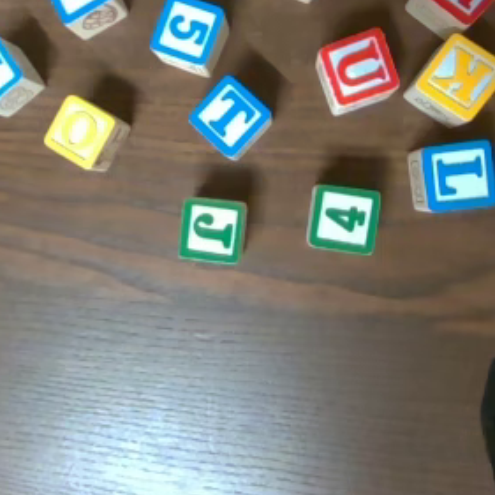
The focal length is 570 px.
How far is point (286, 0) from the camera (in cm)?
30.2
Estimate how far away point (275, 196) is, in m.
0.307
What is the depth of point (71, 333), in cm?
33.1
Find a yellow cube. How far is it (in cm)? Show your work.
Location: (457, 83)
Endpoints: (430, 62), (484, 103)
Apparent size = √((484 - 430)² + (103 - 62)²) = 68 px
Physical size ≈ 3.0 cm
Distance from the camera = focal length × physical size / apparent size = 570 × 3.0 / 68 = 25.1 cm
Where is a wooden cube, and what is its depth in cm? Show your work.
Location: (85, 136)
Endpoints: (72, 160), (100, 109)
Apparent size = √((100 - 72)² + (160 - 109)²) = 58 px
Physical size ≈ 3.0 cm
Distance from the camera = focal length × physical size / apparent size = 570 × 3.0 / 58 = 29.5 cm
